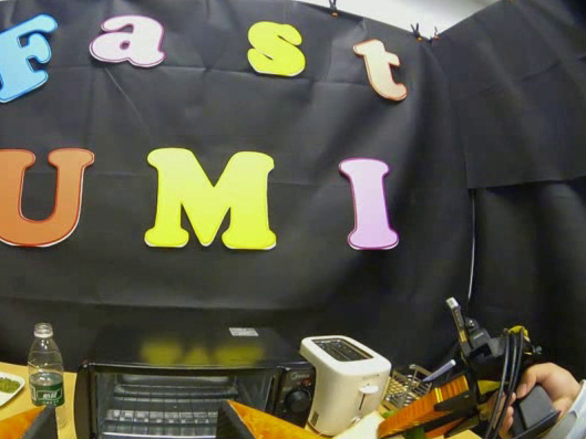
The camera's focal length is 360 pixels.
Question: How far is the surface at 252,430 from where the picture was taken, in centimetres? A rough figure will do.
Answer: About 11 centimetres.

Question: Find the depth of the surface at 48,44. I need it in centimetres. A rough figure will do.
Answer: About 78 centimetres.

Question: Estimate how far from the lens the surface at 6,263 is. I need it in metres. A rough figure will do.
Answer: About 0.65 metres.

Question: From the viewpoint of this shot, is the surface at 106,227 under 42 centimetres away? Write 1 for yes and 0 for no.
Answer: 0

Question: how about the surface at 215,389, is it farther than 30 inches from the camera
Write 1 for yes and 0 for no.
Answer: 0

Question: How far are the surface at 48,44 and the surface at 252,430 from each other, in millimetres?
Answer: About 1189 millimetres.

